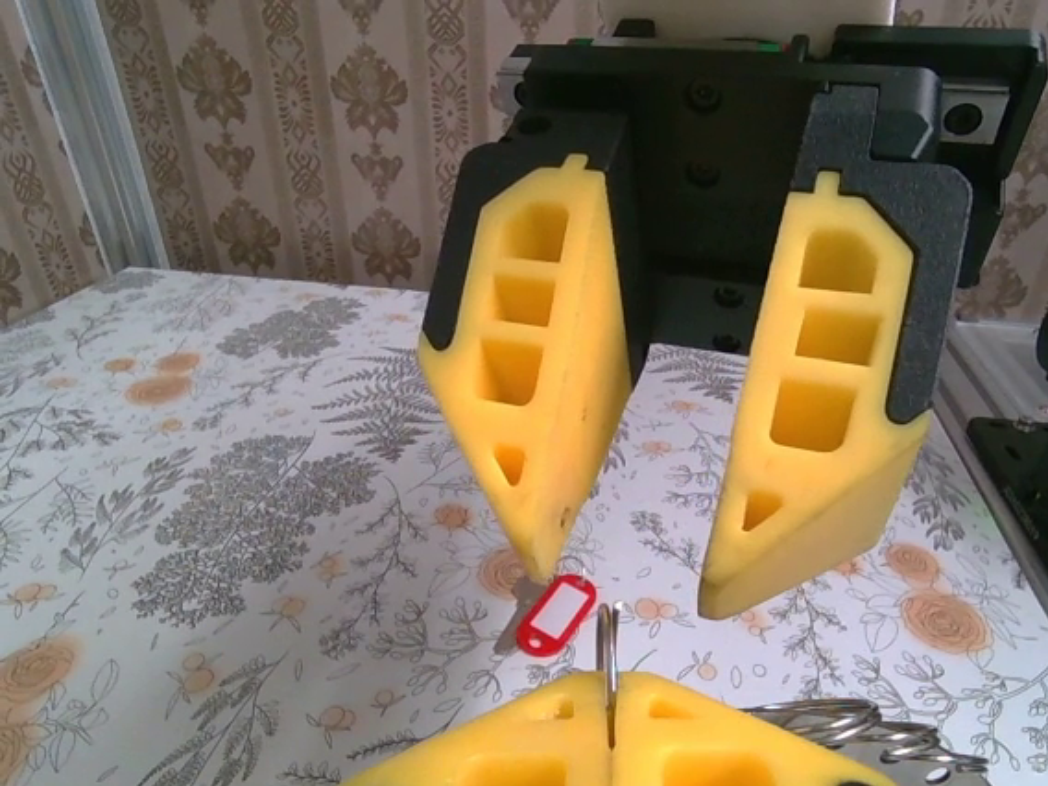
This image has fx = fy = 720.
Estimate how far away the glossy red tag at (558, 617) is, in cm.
34.4
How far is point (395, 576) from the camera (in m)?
0.345
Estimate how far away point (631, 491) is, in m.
0.411
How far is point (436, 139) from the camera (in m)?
0.635
